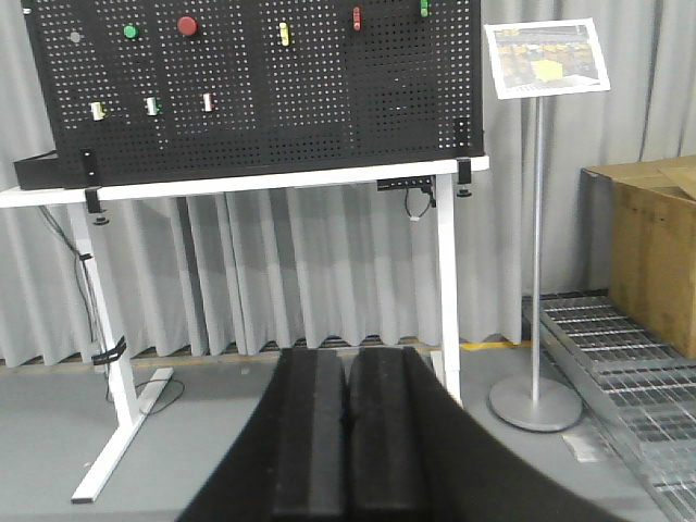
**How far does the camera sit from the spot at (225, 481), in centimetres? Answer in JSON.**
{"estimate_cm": 7.6}

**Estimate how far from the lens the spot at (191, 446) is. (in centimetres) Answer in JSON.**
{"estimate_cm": 166.7}

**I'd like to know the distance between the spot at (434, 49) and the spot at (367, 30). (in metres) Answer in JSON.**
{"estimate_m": 0.152}

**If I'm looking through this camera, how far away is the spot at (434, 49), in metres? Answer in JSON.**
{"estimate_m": 1.182}

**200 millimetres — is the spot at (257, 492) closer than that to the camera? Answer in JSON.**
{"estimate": true}

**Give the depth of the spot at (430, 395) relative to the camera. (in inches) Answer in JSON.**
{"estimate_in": 3.8}

